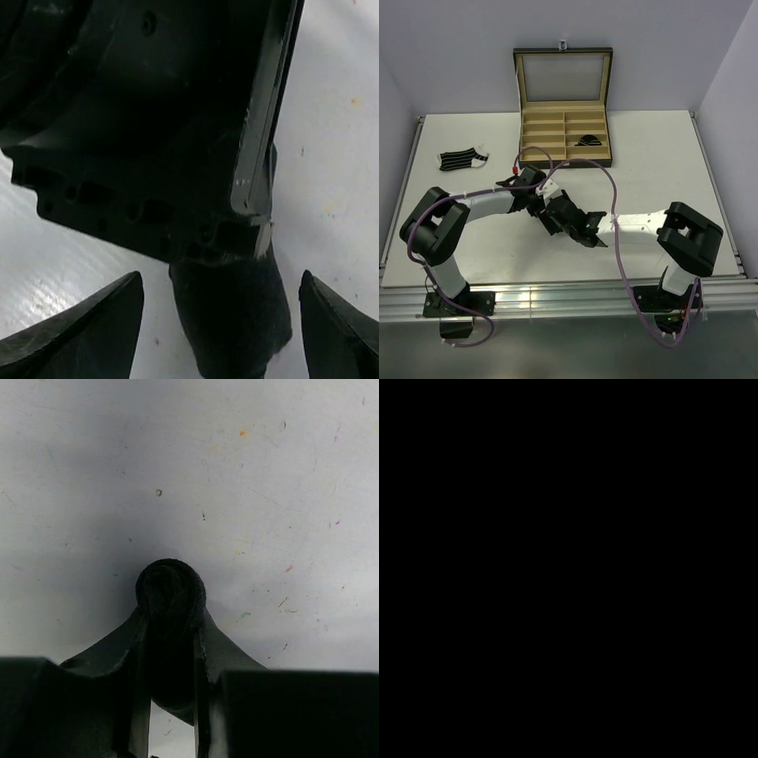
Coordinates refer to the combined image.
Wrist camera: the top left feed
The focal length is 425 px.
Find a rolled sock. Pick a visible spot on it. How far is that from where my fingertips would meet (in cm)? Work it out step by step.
Where the fingertips would meet: at (219, 284), depth ≈ 14.9 cm
Rolled sock: at (228, 335), depth ≈ 16.1 cm
Forward = object depth - fingertip depth = 16.1 - 14.9 = 1.2 cm
Right of the fingertips ≈ 0.3 cm
Down from the fingertips ≈ 2.1 cm
Total distance = √(forward² + right² + down²) = √(1.2² + 0.3² + 2.1²) = 2.4 cm
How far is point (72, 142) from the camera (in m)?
0.082
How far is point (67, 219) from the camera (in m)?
0.116
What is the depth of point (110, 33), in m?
0.063
